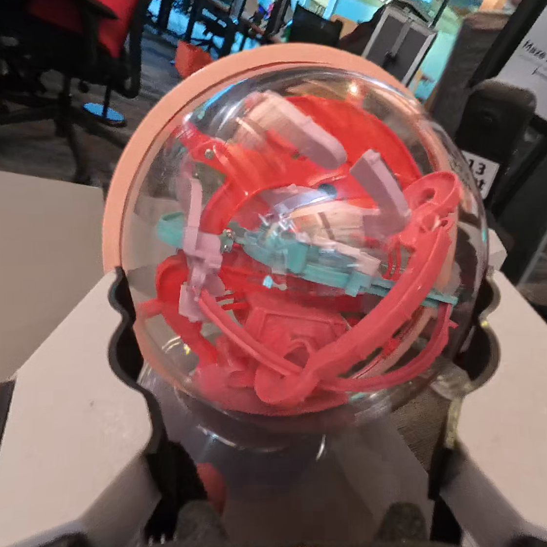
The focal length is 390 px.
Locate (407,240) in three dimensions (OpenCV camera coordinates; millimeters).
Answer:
(41, -10, 117)

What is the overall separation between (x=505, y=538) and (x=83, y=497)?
6.5cm

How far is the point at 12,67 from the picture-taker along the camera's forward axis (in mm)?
2182

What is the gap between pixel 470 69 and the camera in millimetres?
984

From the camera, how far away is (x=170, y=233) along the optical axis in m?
0.126

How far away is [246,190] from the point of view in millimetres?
123

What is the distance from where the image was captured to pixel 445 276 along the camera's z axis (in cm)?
11.9

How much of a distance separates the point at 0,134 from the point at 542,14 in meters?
2.056

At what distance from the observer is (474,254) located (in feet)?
0.404

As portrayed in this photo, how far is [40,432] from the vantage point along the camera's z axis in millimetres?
74

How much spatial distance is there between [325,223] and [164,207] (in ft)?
0.165

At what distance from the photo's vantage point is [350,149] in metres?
0.125

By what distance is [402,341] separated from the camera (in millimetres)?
119

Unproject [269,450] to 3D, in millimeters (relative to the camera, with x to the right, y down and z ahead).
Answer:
(-1, 96, 206)

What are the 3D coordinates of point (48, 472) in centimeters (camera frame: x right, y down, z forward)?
(-3.7, 3.3, 6.6)
